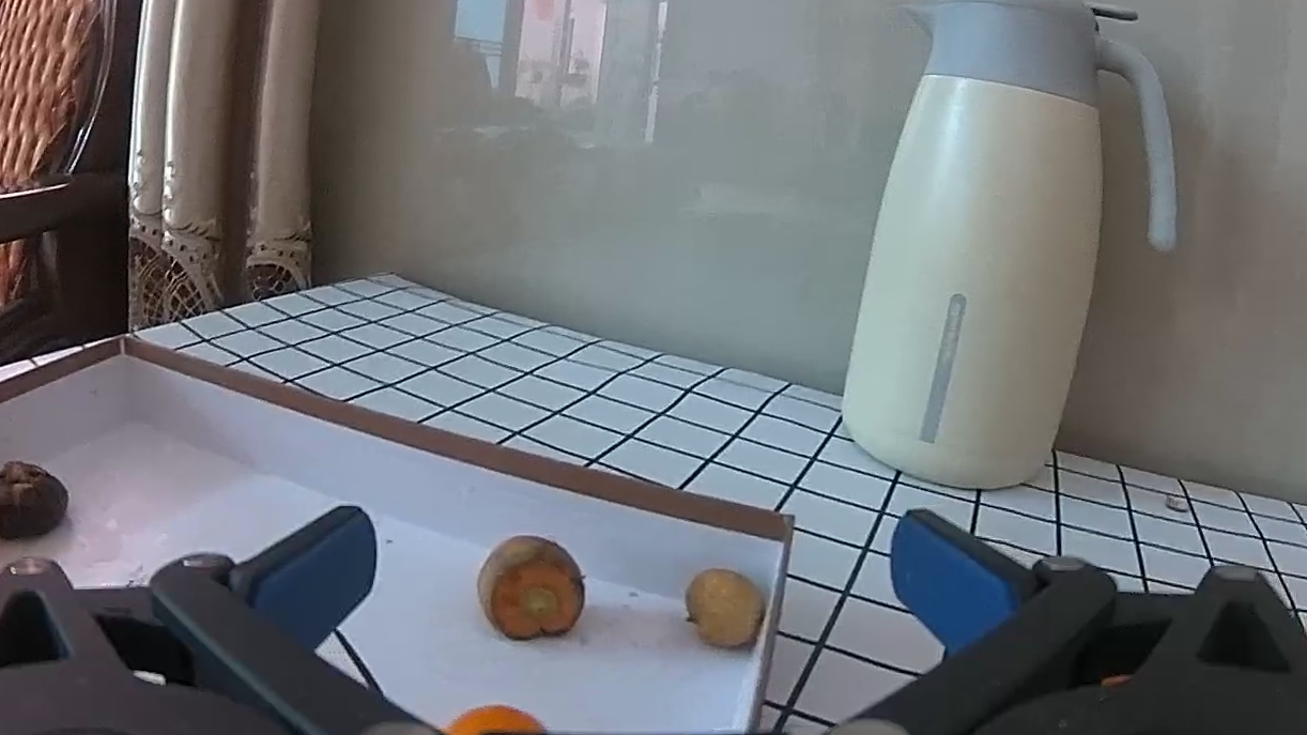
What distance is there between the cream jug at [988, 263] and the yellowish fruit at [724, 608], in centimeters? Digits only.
23.5
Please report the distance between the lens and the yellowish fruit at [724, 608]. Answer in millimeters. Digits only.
265
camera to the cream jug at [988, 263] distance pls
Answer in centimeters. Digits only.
38.7
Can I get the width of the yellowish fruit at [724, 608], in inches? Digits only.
1.1
